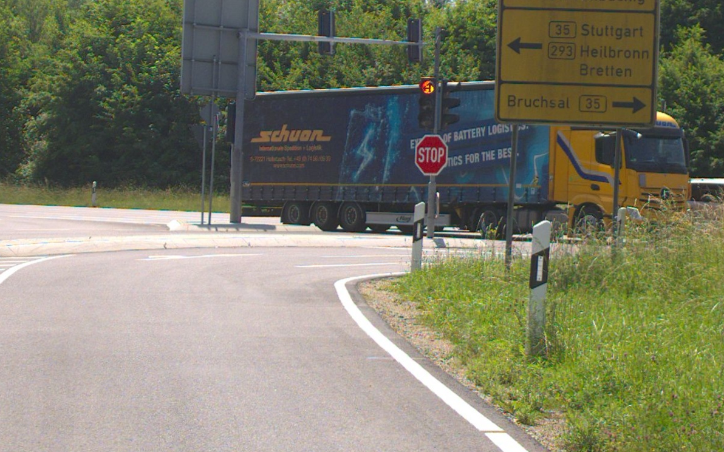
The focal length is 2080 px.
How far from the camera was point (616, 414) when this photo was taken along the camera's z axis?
12.0m

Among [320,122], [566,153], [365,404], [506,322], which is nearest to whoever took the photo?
[365,404]

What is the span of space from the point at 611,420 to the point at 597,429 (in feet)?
4.07

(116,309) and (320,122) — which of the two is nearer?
(116,309)

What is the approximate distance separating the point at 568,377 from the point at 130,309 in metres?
6.62

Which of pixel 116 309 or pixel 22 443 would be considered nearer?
pixel 22 443

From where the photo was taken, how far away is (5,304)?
63.9 feet

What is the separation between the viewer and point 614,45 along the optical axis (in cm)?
2583

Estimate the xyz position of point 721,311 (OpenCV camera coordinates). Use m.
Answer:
(3.21, 0.76, 18.62)

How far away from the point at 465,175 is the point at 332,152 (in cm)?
577

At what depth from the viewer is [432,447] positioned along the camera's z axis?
1054 centimetres

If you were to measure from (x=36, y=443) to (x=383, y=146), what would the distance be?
1890 inches

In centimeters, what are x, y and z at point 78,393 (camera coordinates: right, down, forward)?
(-172, 101, 1265)

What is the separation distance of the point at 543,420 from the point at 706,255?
402 inches

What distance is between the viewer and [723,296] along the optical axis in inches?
790

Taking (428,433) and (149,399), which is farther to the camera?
(149,399)

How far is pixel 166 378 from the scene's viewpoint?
1344 cm

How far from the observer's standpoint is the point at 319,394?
12823 millimetres

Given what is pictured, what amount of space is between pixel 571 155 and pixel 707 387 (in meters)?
40.3

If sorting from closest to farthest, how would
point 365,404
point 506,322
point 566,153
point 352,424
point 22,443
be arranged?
1. point 22,443
2. point 352,424
3. point 365,404
4. point 506,322
5. point 566,153

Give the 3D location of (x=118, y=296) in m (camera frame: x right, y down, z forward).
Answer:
(-2.47, 0.72, 21.10)

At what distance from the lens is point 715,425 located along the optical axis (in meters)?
10.8

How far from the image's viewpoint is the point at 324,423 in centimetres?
1147
